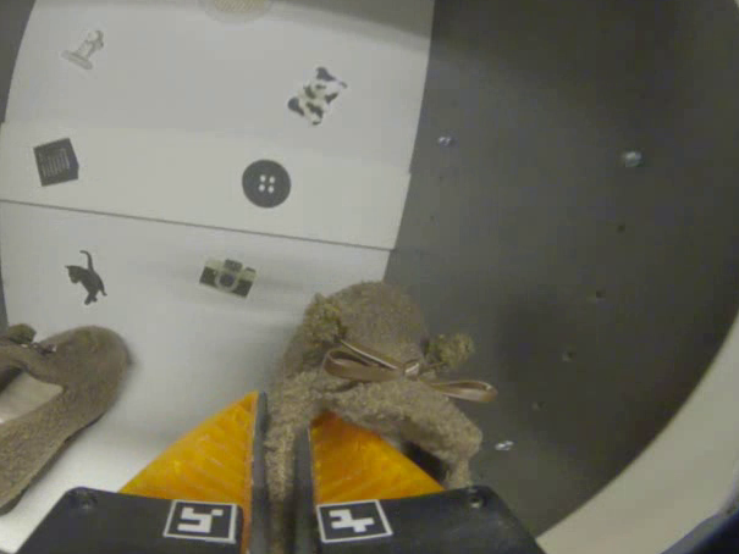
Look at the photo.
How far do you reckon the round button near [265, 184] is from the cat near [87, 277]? 17.9 cm
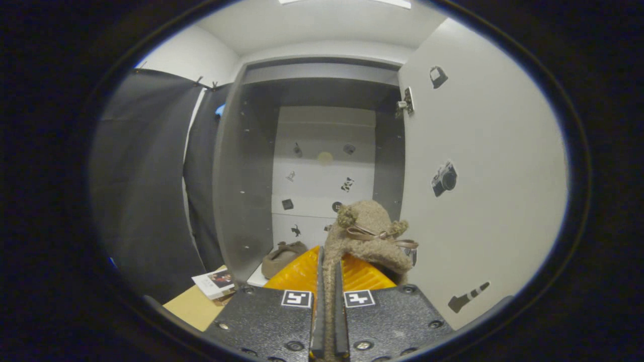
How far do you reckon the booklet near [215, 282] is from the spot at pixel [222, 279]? 4.4 cm
